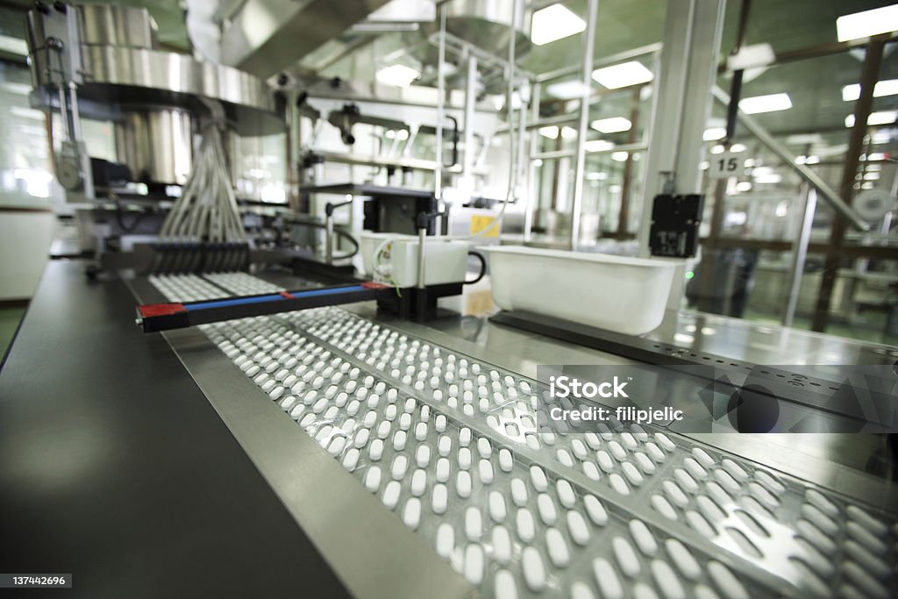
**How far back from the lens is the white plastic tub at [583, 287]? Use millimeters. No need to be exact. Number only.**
734

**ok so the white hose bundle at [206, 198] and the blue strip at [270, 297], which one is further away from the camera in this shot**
white hose bundle

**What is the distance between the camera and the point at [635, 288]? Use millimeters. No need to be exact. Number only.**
678

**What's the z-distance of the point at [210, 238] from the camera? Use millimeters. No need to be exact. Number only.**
1199

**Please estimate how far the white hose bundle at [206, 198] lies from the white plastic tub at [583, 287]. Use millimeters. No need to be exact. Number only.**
1000

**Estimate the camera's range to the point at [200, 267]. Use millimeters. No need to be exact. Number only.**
1175

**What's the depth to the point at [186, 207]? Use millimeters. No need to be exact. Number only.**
1174

